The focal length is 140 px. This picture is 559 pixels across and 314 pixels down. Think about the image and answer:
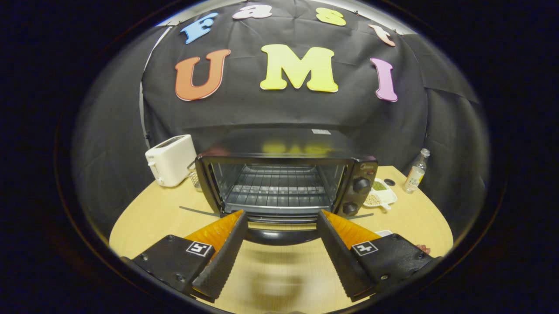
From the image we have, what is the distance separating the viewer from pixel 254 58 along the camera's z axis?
0.459 metres

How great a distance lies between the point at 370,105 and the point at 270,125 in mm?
499

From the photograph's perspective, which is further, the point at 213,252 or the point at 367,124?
the point at 367,124

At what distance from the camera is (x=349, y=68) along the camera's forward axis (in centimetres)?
47.4

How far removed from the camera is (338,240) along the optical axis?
0.082 meters

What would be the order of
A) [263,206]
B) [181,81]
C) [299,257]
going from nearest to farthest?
[299,257]
[263,206]
[181,81]

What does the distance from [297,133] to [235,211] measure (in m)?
0.274

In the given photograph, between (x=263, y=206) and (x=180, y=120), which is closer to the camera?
(x=263, y=206)

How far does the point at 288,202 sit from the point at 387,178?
0.443 m

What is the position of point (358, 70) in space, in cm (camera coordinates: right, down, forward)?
(36.3, -49.9, 47.0)

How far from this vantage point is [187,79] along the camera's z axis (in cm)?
44.9

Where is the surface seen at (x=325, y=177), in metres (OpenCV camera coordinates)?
(0.112, 0.056, 0.360)

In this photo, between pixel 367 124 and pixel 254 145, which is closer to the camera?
pixel 254 145

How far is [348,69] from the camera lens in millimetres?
477

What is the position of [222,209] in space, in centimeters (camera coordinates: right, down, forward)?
(-14.0, 13.4, 28.0)

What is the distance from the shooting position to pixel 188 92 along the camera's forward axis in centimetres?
47.9

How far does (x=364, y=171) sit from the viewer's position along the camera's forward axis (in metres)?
0.217

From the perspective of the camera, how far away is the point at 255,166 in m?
0.459

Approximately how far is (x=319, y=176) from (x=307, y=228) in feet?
0.622

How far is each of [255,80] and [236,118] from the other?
0.696 ft

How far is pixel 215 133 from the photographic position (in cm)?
57.2

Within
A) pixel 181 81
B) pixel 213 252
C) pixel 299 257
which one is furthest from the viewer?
pixel 181 81

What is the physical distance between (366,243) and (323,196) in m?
0.277
